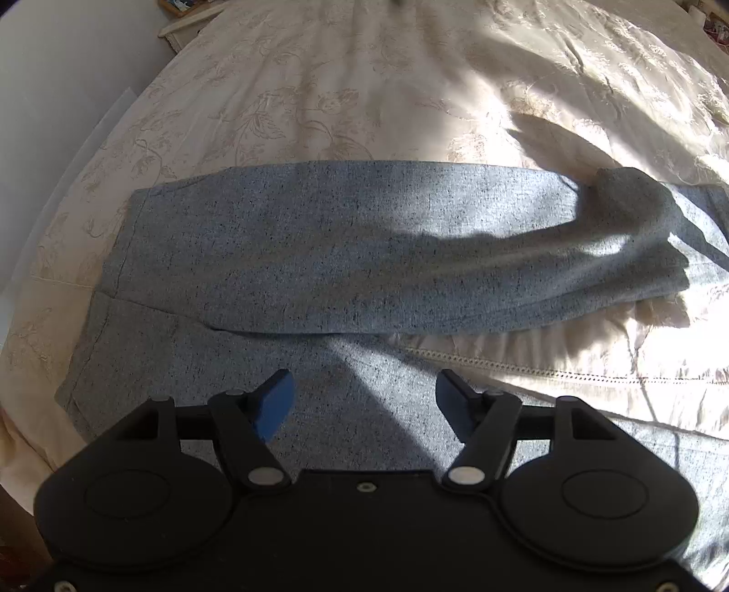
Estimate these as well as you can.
Prompt: Find the pants and give the pixel.
Response: (319, 255)

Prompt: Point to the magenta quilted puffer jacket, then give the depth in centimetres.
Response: I don't see the magenta quilted puffer jacket anywhere in the frame.

Prompt: For pixel (274, 133) and pixel (240, 237), whose distance to the camera is larger?
Response: Between pixel (274, 133) and pixel (240, 237), the one lying at greater depth is pixel (274, 133).

Prompt: What's the camera depth reading for pixel (636, 274)?
Response: In camera coordinates, pixel (636, 274) has a depth of 21.8 cm.

